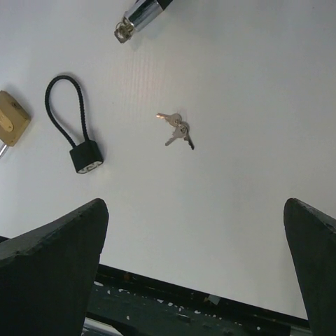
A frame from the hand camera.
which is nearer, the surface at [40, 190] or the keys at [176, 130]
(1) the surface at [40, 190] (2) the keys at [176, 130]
2
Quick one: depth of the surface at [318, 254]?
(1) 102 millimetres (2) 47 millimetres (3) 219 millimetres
1
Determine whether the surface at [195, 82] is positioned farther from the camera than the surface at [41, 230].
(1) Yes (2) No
1
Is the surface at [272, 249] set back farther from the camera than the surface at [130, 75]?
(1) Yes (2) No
2
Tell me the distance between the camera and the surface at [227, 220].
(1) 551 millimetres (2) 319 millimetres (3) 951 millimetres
2
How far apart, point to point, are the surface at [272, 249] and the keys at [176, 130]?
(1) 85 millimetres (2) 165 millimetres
2
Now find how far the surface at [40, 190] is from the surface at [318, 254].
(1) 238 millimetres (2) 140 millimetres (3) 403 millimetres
3
